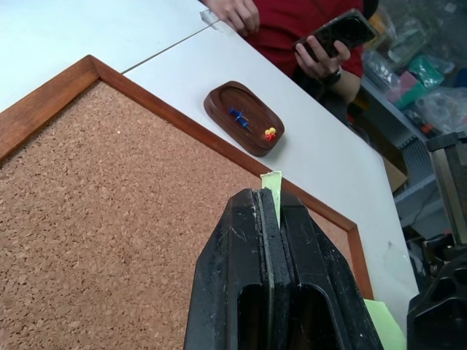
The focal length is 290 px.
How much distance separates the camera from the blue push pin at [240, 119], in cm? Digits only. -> 30.2
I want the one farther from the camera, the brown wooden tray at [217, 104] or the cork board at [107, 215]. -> brown wooden tray
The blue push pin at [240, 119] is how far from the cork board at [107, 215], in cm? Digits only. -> 18.5
